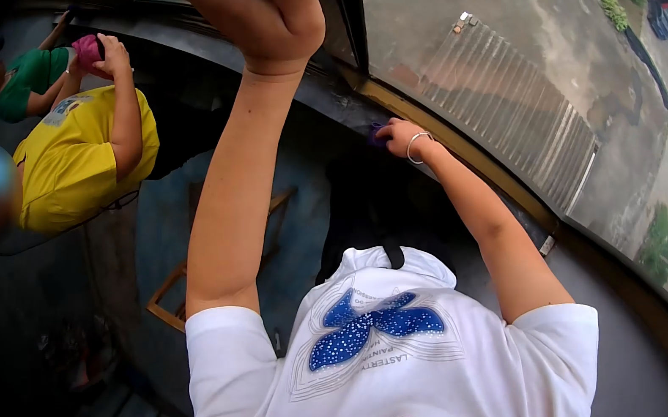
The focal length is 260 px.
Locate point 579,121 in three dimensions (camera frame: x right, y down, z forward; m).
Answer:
(5.332, -2.020, 3.537)

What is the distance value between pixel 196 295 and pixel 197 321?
0.024 metres

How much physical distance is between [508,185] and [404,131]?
0.323 metres

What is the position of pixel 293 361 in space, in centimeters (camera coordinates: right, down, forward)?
(-4.4, 15.6, 23.1)

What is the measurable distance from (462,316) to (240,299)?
0.222m

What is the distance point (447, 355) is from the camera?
18.2cm

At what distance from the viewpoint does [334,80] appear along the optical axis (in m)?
0.563

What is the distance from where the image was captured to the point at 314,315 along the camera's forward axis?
30.0cm

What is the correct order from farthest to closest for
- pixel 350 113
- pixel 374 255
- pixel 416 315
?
pixel 350 113
pixel 374 255
pixel 416 315

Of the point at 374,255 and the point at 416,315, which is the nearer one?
the point at 416,315

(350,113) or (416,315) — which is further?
(350,113)

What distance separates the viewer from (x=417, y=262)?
0.474 m

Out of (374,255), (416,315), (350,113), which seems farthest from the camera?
(350,113)

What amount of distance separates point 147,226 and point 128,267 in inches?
22.68

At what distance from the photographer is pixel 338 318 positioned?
309mm

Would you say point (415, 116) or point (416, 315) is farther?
point (415, 116)

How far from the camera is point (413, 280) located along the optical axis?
0.409m

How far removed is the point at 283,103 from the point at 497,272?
0.308m

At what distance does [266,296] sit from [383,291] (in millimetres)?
1390

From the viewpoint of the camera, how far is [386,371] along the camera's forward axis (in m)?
0.189

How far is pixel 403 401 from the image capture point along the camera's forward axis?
0.528 feet

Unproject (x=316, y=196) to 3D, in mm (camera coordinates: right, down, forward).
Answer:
(-100, -65, 1452)

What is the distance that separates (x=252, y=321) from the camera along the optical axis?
0.214 m
